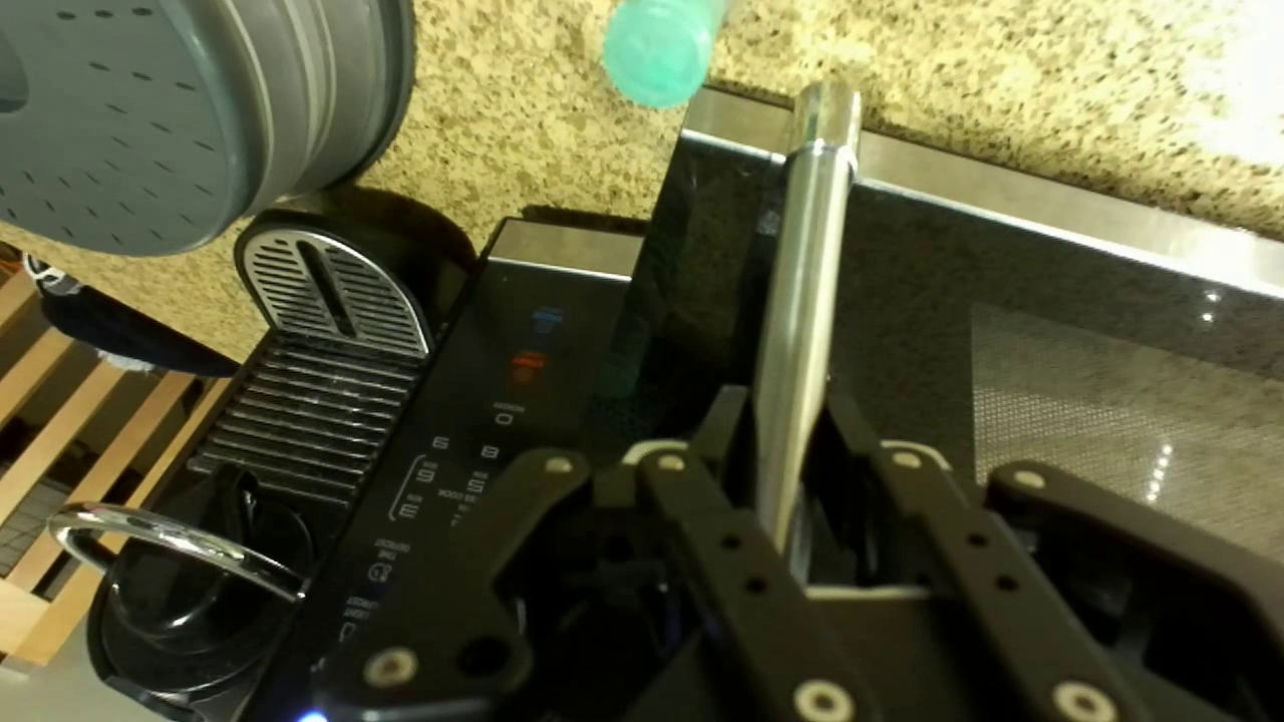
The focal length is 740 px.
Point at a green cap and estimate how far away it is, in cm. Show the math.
Position in the image: (656, 55)
Edge pixels: (603, 54), (711, 54)
Size in pixels = 711 - 603 = 108 px
Real size ≈ 2.3 cm
Distance from the camera = focal length * real size / size in pixels = 740 * 2.3 / 108 = 15.8 cm
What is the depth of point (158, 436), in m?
0.909
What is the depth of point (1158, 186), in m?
0.274
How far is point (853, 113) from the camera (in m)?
0.190
